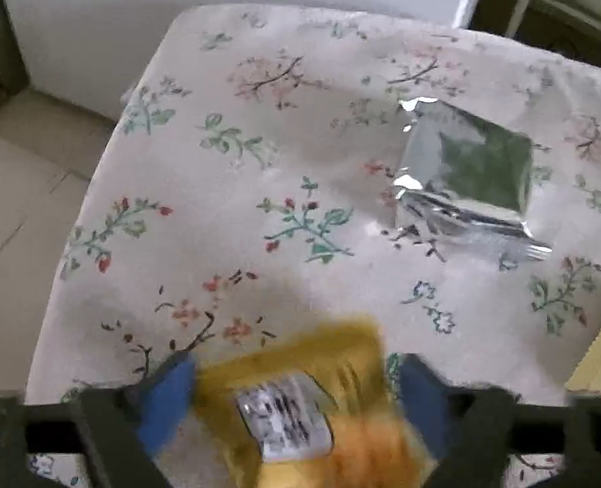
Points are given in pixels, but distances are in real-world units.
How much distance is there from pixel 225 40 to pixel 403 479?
24.4 cm

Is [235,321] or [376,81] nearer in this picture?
[235,321]

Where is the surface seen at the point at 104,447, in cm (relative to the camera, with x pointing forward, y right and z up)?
(7.3, -3.3, -3.4)

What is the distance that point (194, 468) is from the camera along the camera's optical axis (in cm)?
13.9

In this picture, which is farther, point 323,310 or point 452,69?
point 452,69

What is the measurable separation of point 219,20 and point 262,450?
0.252 meters

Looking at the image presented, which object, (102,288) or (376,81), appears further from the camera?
(376,81)

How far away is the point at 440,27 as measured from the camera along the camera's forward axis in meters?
0.299

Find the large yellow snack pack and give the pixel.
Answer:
[324, 417]

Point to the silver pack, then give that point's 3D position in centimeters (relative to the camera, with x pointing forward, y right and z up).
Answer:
[469,179], at (18.5, 6.7, 2.5)

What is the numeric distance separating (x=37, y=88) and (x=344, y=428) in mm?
644

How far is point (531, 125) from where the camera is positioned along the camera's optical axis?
0.832 ft

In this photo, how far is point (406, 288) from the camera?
18.3cm

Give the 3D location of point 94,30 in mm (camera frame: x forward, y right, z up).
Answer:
(440, -211, 220)

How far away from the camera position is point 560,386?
0.163 meters

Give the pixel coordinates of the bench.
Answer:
(238,80)

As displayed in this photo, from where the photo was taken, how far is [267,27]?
0.279 meters

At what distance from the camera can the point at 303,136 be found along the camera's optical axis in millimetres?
224

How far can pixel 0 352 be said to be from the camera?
419 mm

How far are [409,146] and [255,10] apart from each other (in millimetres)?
164
